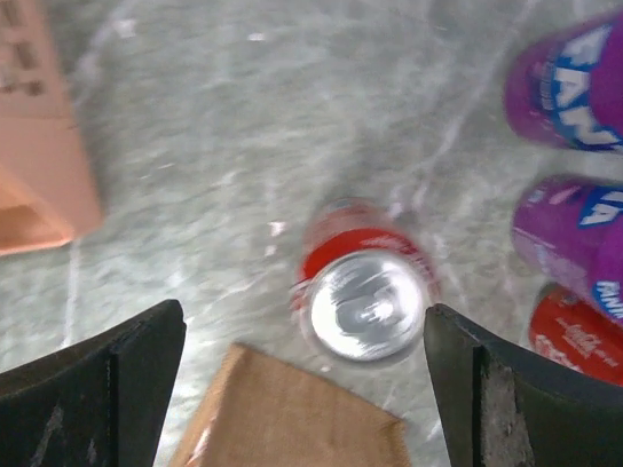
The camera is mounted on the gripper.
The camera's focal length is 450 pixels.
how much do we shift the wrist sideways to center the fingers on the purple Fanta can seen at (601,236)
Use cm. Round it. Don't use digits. thirteen centimetres to the right
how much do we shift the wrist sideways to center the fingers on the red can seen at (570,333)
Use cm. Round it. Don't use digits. fifteen centimetres to the right
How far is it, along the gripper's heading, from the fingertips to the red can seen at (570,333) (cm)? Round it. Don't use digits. five centimetres
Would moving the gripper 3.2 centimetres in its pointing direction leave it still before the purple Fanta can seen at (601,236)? yes
